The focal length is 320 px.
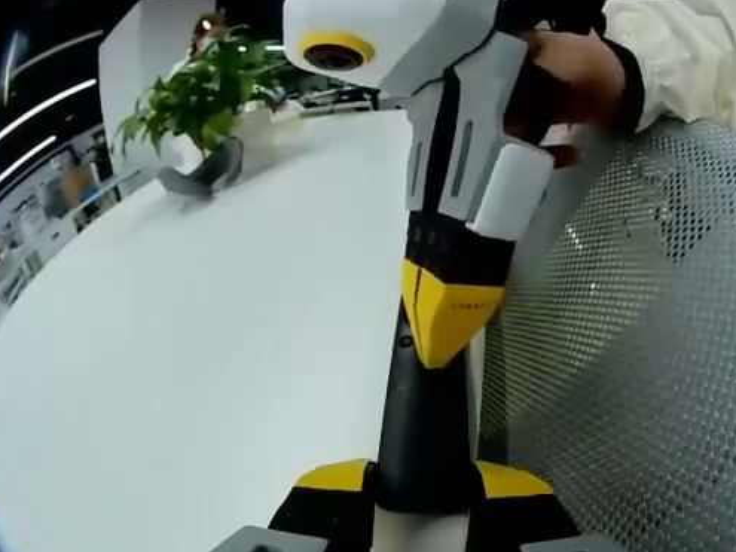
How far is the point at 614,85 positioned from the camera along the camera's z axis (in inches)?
3.57

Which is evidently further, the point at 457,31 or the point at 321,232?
the point at 321,232

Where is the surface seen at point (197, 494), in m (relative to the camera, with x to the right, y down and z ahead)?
(-0.097, 0.108, 0.117)

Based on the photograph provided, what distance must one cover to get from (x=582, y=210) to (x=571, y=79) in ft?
0.285

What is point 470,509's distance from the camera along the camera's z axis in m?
0.095

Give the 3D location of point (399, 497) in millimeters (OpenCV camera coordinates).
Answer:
(9, 88, 103)

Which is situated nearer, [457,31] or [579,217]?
[457,31]

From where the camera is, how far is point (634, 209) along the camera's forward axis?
0.361ft

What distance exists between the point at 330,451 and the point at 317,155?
1.945 ft

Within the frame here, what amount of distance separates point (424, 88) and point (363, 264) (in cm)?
16.1

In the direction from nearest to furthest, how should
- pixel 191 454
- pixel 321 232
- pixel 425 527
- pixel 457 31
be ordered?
1. pixel 457 31
2. pixel 425 527
3. pixel 191 454
4. pixel 321 232

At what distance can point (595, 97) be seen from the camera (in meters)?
0.092

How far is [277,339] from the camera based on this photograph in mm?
202

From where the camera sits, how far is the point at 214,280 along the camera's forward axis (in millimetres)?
276

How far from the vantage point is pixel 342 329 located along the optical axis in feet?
0.665

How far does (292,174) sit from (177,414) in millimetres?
443

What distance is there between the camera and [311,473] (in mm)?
89

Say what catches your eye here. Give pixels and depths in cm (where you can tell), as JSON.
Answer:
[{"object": "potted plant", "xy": [202, 90], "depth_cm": 46.1}, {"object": "cream sleeve", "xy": [723, 27]}, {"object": "slim black remote", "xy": [423, 421], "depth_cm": 12.1}, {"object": "broad white table", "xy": [188, 354], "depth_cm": 20.1}]
